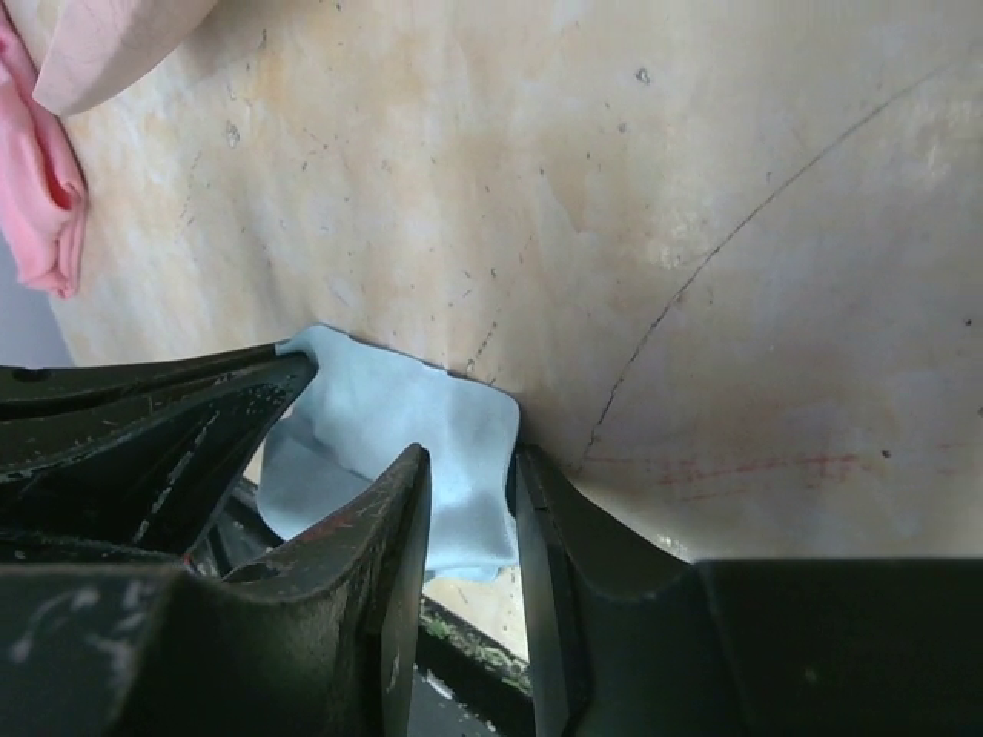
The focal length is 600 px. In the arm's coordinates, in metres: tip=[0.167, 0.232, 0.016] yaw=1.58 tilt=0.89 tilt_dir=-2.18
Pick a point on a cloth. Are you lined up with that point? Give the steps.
Cloth: pixel (42, 188)
Where the gripper would land if it went straight down: (498, 444)
Offset right in the picture ~ -0.354 m
Offset up in the picture ~ 0.035 m
Picture right, in the arm's axes = (cos(yaw), sin(yaw)) = (cos(1.58), sin(1.58)) = (-0.009, 1.000)
Picture up, in the arm's axes = (-sin(yaw), cos(yaw)) = (-1.000, -0.009)
Move = offset right * picture right + offset up * picture up = -0.354 * (-0.009, 1.000) + 0.035 * (-1.000, -0.009) = (-0.032, -0.354) m
New position = tip + move = (0.167, 0.232) + (-0.032, -0.354) = (0.135, -0.122) m
Length of the move = sqrt((-0.032)**2 + (-0.354)**2) = 0.355 m
Lined up (within 0.02 m)? 0.355 >= 0.02, so no
